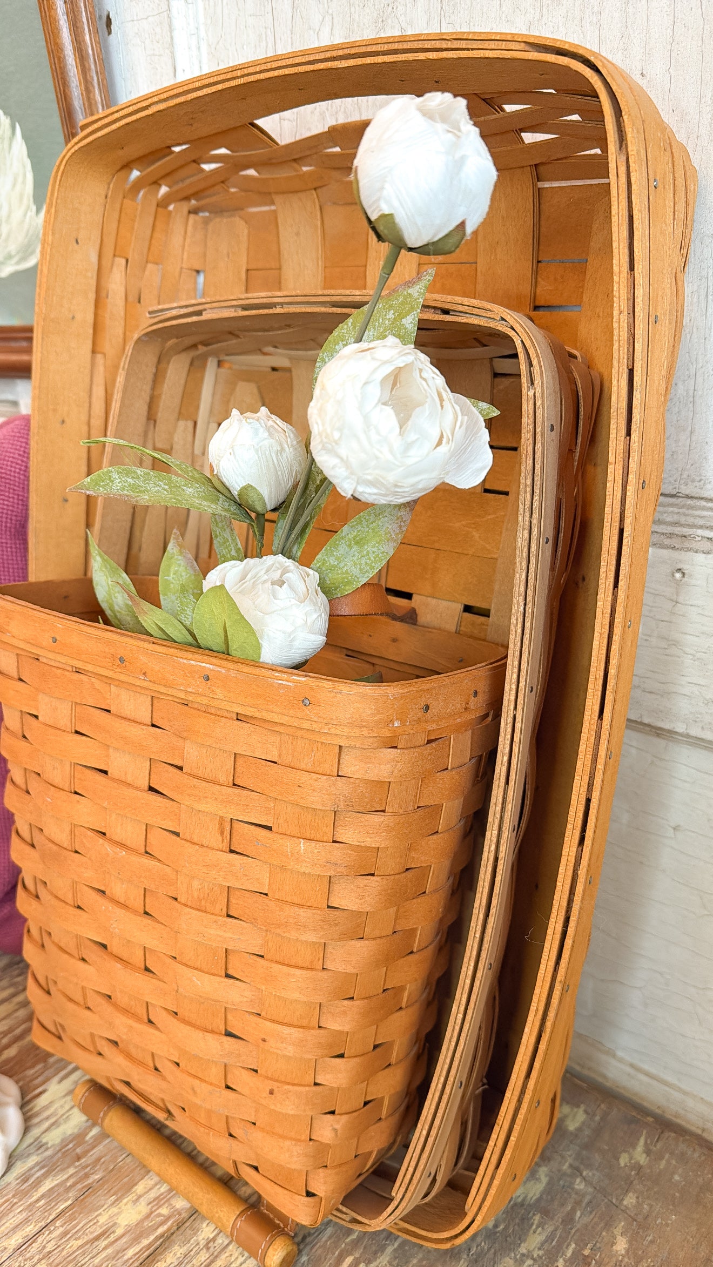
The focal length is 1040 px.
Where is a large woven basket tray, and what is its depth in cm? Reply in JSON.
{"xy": [536, 264], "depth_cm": 47.6}
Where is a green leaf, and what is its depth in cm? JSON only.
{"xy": [159, 491], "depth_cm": 41.3}
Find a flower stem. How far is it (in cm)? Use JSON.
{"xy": [305, 474], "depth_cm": 40.3}
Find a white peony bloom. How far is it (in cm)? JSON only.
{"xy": [394, 426], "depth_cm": 31.7}
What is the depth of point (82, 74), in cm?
66.3
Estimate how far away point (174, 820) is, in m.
0.42
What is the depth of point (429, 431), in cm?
32.2
